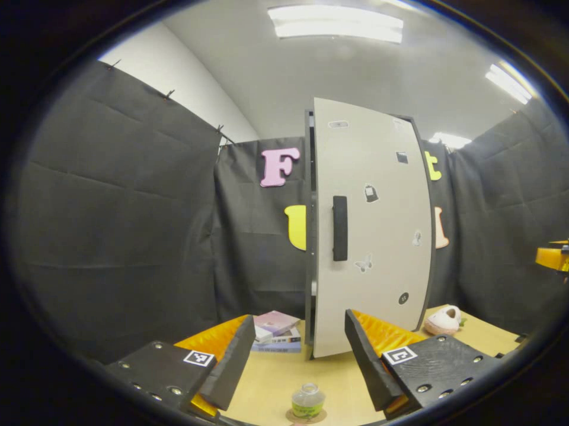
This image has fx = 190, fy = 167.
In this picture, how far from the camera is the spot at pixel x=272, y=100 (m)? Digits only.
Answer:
2.46
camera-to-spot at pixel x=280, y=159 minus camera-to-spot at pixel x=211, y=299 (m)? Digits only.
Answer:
0.29
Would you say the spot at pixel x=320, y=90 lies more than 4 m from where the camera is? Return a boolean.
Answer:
False
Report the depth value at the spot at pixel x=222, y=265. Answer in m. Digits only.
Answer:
1.17
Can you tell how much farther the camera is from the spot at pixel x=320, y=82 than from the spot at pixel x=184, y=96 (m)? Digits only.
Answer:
0.55
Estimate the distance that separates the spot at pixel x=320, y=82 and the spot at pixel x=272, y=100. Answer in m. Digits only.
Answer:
0.84
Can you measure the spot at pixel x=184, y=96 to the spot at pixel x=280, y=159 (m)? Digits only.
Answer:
1.39
